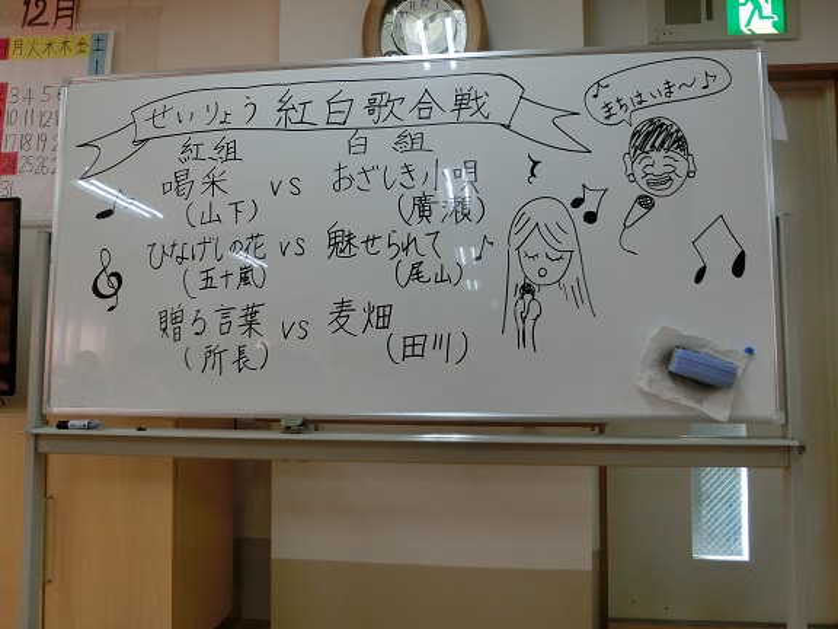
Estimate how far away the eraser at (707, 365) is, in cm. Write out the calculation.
Opposite edges: (670, 357), (736, 379)
Physical span ~ 15.8 cm
Apparent span = sqrt((736 - 670)**2 + (379 - 357)**2) = 70 px
Focal length ~ 610 px
Depth = focal length * physical span / apparent span = 610 * 15.8 / 70 = 137.7 cm
